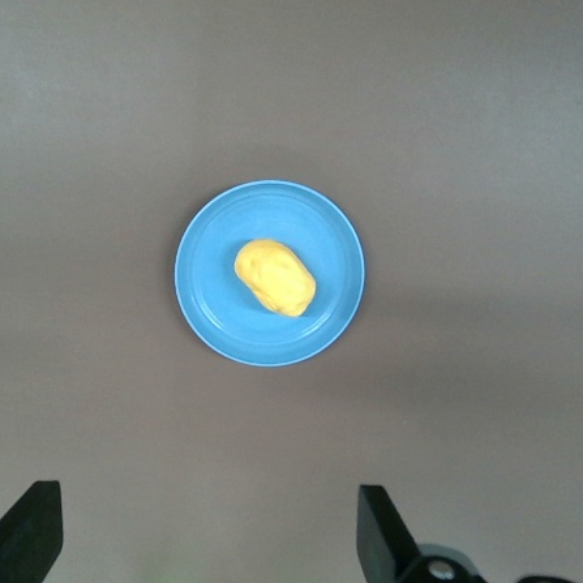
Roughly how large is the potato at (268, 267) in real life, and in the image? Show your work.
Physical size ≈ 9.0 cm
Opposite edges: (247, 243), (305, 310)
Size in the image = √((305 − 247)² + (310 − 243)²) = 89 px
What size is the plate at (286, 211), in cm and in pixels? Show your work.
Physical size ≈ 19.9 cm
Opposite edges: (175, 273), (364, 273)
Size in the image = 364 − 175 = 189 px
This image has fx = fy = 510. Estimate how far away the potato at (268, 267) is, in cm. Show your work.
Depth = focal length × physical size / size in the image = 510 × 9.0 / 89 = 51.6 cm
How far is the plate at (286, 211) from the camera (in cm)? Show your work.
Depth = focal length × physical size / size in the image = 510 × 19.9 / 189 = 53.7 cm
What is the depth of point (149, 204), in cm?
53.2
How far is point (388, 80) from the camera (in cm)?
50.1
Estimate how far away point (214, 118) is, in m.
0.510
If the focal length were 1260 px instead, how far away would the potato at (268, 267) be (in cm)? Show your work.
Depth = focal length × physical size / size in the image = 1260 × 9.0 / 89 = 127.4 cm
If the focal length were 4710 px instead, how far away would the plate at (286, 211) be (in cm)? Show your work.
Depth = focal length × physical size / size in the image = 4710 × 19.9 / 189 = 495.9 cm
